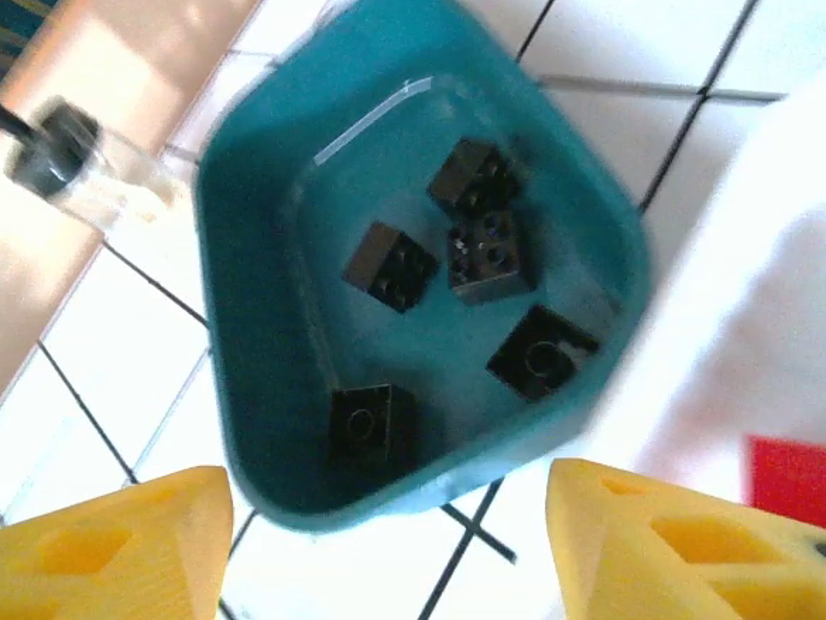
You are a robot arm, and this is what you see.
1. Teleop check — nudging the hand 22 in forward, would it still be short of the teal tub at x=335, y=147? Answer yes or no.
no
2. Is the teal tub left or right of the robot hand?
left
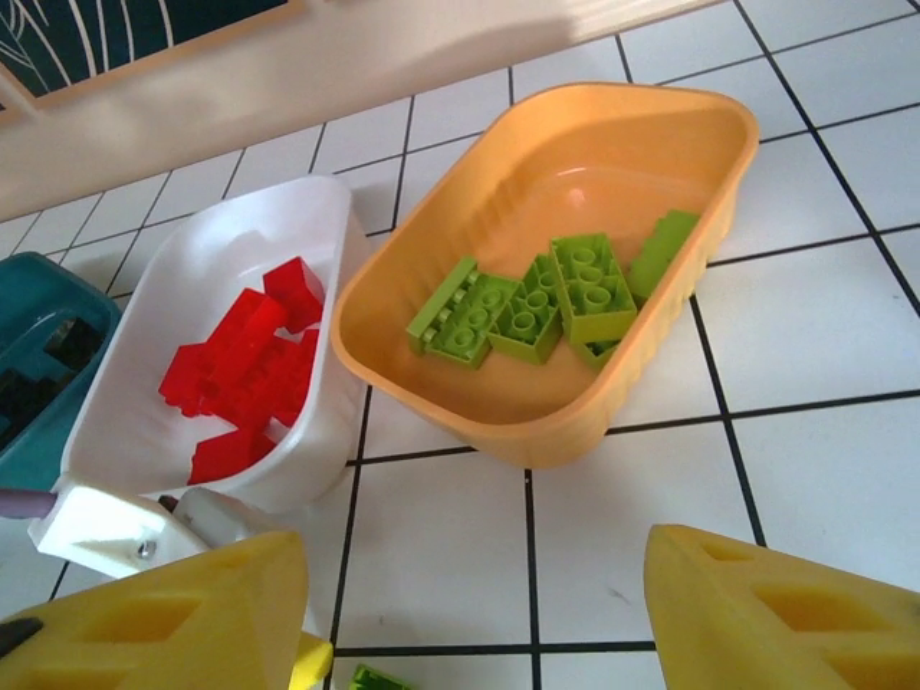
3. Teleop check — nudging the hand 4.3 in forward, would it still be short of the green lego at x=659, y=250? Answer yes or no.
yes
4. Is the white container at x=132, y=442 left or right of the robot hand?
left
